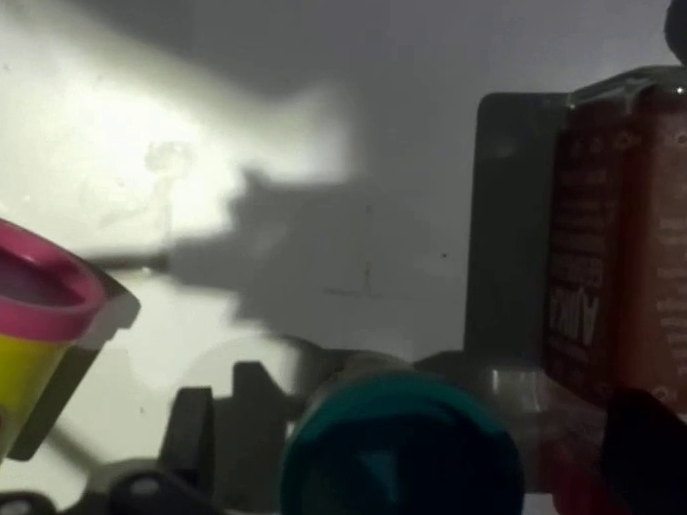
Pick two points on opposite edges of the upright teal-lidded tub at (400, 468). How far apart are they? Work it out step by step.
Actual span: about 5.1 cm
Opposite edges: (280, 479), (521, 465)
Apparent span = sqrt((521 - 280)^2 + (479 - 465)^2) = 241 px
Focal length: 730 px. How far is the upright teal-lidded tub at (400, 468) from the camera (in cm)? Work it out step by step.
Depth = focal length * actual span / apparent span = 730 * 5.1 / 241 = 15.4 cm
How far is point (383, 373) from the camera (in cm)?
15.7
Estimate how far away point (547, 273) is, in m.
0.20
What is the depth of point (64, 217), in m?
0.20
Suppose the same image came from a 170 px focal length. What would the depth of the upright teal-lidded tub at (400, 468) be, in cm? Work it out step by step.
Depth = focal length * actual span / apparent span = 170 * 5.1 / 241 = 3.6 cm
